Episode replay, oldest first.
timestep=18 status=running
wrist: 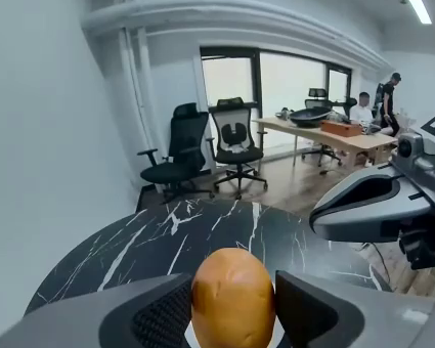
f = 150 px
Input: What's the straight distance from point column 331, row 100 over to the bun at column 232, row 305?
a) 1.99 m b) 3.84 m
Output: b
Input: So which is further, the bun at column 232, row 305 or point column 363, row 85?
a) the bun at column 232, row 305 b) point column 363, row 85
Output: b
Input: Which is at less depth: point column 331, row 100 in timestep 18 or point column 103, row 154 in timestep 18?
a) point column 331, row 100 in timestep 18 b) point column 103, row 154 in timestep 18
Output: b
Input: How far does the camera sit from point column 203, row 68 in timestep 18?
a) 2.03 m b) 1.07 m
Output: a
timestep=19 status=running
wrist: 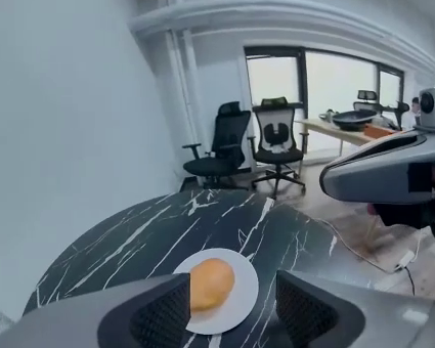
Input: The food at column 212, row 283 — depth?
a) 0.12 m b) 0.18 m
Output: b
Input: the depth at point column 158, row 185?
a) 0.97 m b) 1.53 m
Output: b
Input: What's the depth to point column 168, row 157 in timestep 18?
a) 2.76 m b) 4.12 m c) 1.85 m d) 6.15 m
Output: c
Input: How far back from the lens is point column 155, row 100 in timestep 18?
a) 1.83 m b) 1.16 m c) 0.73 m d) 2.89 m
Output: a
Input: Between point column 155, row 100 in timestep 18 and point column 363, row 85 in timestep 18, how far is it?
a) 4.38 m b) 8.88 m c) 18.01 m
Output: a
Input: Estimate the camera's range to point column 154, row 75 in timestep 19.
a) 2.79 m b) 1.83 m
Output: b
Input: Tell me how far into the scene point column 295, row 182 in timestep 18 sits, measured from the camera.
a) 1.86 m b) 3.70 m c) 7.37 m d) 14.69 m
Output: a
